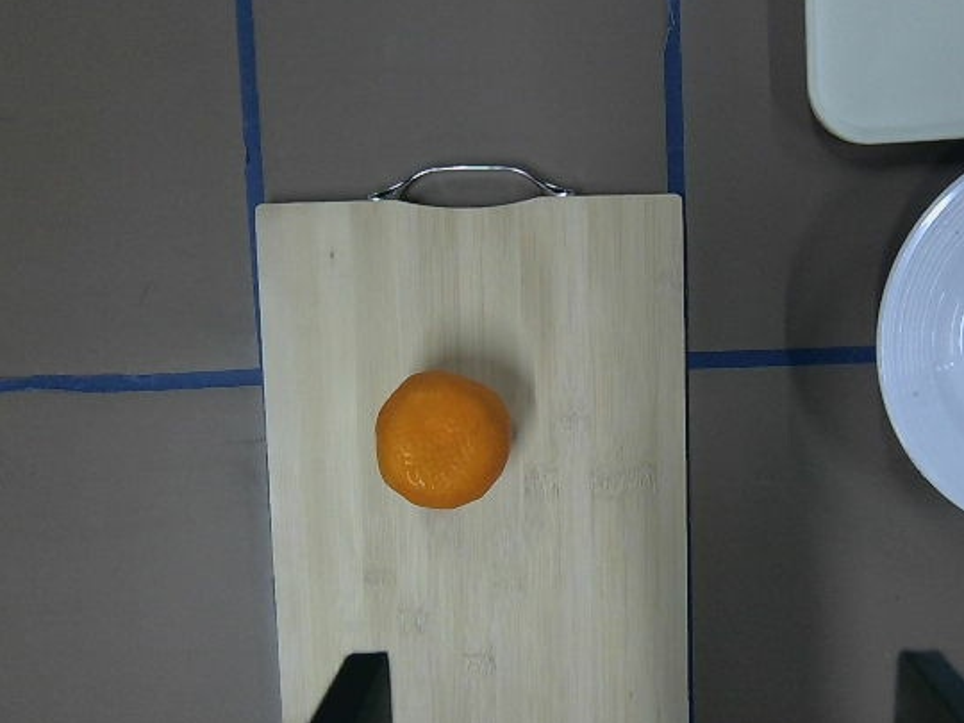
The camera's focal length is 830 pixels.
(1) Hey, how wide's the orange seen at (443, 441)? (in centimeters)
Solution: Roughly 6.8 cm
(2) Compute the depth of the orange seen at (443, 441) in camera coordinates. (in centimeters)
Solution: Roughly 41.0 cm
